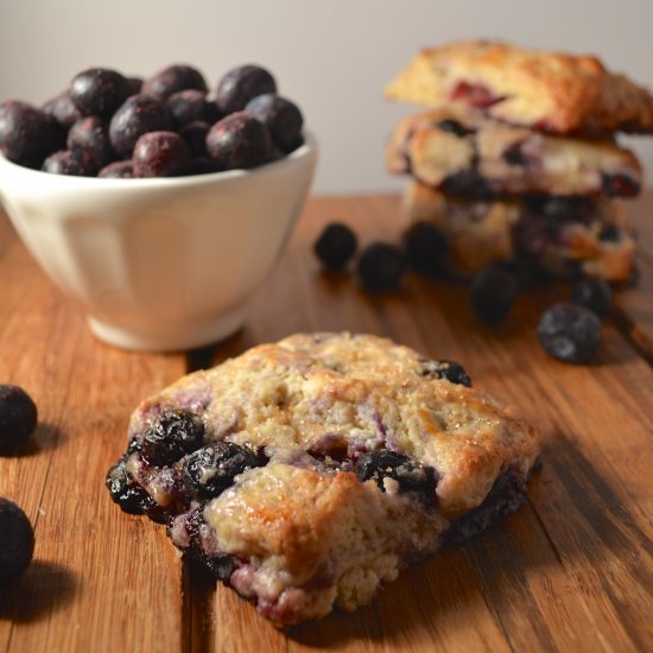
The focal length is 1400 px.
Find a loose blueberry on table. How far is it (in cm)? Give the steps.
Position in the image: (570, 333)
Endpoints: (540, 317), (598, 348)
Size in the image = sqrt((598 - 540)^2 + (348 - 317)^2) = 66 px
Physical size: about 1.7 cm
Depth = focal length * physical size / size in the image = 1400 * 1.7 / 66 = 36.1 cm
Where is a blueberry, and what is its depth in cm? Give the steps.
Position in the image: (216, 468)
Endpoints: (184, 483), (253, 451)
Size in the image = sqrt((253 - 184)^2 + (483 - 451)^2) = 76 px
Physical size: about 1.5 cm
Depth = focal length * physical size / size in the image = 1400 * 1.5 / 76 = 27.6 cm
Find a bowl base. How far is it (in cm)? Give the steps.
Position in the image: (170, 336)
Endpoints: (96, 336), (241, 325)
Size in the image = sqrt((241 - 96)^2 + (336 - 325)^2) = 145 px
Physical size: about 3.7 cm
Depth = focal length * physical size / size in the image = 1400 * 3.7 / 145 = 35.7 cm
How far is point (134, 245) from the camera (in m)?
0.332
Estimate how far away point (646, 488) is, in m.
0.302
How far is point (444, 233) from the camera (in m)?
0.410
